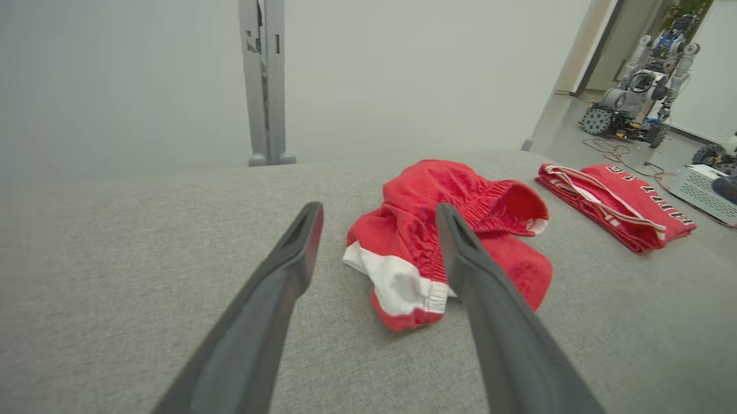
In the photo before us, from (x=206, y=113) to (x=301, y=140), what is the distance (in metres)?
0.214

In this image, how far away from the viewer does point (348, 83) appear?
2.201 feet

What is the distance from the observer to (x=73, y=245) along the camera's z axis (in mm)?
220

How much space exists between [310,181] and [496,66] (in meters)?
0.761

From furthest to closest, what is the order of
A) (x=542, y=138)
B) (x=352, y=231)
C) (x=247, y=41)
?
(x=542, y=138)
(x=247, y=41)
(x=352, y=231)

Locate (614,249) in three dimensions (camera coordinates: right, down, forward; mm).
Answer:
(295, 63, 326)

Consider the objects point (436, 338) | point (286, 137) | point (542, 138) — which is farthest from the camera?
point (542, 138)

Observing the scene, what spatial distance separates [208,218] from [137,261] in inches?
2.70

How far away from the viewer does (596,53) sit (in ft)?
11.812

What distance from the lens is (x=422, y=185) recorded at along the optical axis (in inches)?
8.32

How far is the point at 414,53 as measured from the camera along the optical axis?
702mm

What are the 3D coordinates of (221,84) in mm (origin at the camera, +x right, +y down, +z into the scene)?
(-302, -232, 565)

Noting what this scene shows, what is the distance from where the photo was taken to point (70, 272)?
199 millimetres

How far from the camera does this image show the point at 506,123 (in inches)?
39.21

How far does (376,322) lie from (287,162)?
0.577 metres

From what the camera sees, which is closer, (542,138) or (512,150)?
(512,150)

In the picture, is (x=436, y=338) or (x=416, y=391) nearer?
(x=416, y=391)

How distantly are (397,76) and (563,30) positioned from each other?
2.021 feet

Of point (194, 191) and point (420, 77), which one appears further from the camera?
point (420, 77)

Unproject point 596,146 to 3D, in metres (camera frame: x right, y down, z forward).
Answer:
(1.674, -0.370, 2.008)

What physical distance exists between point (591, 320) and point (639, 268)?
13.7cm

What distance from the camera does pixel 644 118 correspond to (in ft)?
7.406

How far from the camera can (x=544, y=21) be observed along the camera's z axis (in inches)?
32.26
